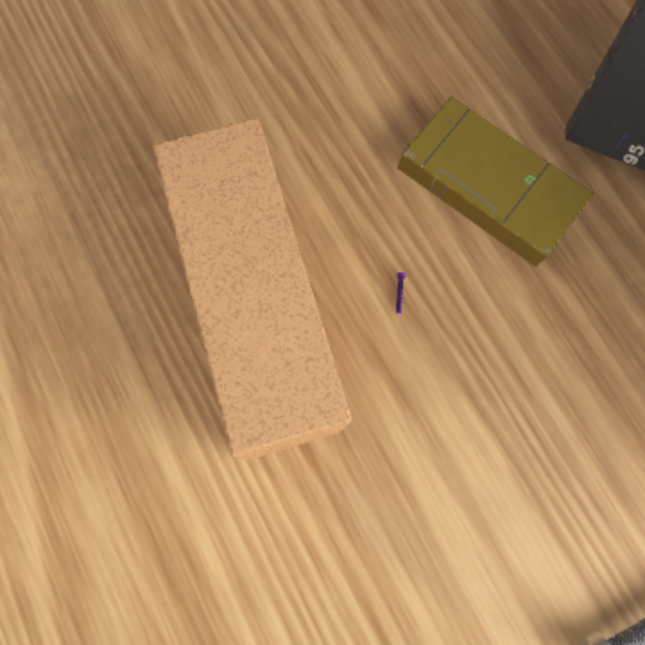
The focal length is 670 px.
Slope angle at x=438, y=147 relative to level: 0°
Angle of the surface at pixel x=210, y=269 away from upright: 90°
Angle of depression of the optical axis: 77°
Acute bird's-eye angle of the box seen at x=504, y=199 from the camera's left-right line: 38°
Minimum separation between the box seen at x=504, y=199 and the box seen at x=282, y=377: 7.1 cm
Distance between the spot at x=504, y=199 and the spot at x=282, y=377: 15.9 cm
